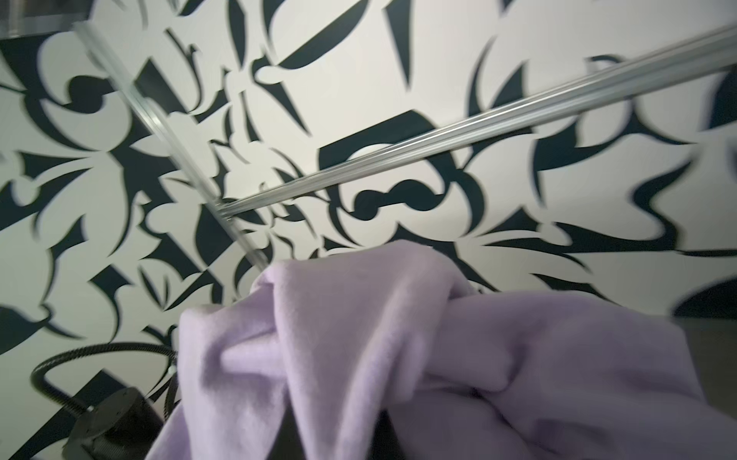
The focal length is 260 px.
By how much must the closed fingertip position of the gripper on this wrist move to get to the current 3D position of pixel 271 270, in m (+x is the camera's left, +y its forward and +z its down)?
(0.032, 0.009, -0.036)

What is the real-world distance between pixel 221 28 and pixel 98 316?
0.681 m

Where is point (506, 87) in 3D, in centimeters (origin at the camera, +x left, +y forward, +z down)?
(-21.4, 36.4, -19.1)

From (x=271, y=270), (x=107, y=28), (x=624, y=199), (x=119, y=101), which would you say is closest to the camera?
(x=271, y=270)

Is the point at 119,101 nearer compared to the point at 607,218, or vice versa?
the point at 607,218

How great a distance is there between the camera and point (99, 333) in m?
0.626

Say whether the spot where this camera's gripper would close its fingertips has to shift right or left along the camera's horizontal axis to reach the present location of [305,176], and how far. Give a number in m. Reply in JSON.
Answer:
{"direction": "left", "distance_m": 0.119}

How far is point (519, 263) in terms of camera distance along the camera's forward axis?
0.532 m

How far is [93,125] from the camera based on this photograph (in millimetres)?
647

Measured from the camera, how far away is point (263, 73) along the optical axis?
0.512 metres

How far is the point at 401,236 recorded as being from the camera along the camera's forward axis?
2.057 feet

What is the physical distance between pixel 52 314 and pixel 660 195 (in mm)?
1143

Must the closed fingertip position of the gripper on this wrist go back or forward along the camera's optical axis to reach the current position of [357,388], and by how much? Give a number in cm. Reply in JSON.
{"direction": "back", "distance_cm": 2.3}

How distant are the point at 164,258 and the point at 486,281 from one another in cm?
86.8

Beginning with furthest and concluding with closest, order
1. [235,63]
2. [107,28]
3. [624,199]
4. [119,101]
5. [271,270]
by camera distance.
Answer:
[119,101] → [107,28] → [235,63] → [624,199] → [271,270]

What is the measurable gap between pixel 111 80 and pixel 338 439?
98.2 cm

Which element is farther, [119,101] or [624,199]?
[119,101]

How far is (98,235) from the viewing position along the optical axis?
0.637m

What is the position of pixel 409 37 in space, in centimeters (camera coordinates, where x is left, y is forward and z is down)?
(-8.0, 37.5, -26.5)

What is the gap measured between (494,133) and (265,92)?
44.2 centimetres

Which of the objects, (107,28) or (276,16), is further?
(107,28)

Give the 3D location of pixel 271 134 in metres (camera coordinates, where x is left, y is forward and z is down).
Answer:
(0.194, 0.601, -0.211)

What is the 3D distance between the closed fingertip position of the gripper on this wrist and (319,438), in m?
0.032

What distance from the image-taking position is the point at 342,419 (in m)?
0.070

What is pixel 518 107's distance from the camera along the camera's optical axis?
35.5 centimetres

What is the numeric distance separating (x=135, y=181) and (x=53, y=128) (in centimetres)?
17.6

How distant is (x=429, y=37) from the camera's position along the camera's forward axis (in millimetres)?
364
